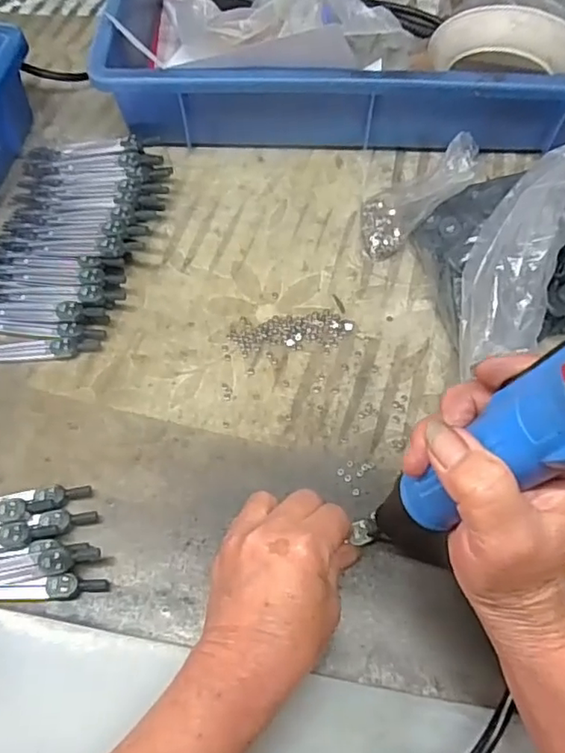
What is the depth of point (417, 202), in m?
0.429
